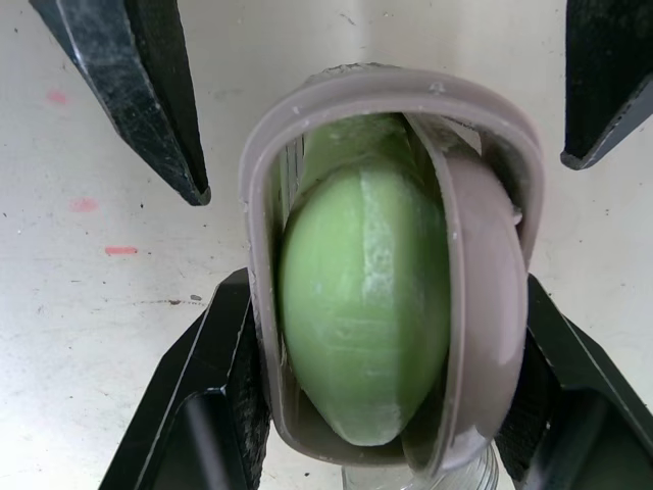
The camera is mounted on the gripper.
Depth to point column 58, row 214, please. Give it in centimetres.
About 12.9 centimetres.

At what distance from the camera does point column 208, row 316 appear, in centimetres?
About 6.6 centimetres.

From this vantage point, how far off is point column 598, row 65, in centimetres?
About 7.1 centimetres.

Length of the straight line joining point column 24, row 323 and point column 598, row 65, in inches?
About 7.3 inches.

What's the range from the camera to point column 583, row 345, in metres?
About 0.062 metres.

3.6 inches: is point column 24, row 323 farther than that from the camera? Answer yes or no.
Yes.

